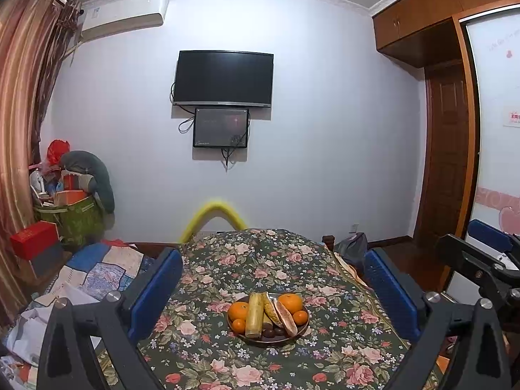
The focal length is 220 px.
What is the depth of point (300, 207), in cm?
183.3
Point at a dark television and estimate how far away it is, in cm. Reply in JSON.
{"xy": [224, 78], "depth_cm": 143.6}
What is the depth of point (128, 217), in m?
1.499
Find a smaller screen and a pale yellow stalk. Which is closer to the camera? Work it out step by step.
Smaller screen: at (221, 127), depth ~ 149.3 cm
Pale yellow stalk: at (255, 314), depth ~ 40.4 cm
Comparison: 40.4 < 149.3
Closer to the camera: pale yellow stalk
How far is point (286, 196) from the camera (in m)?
1.785
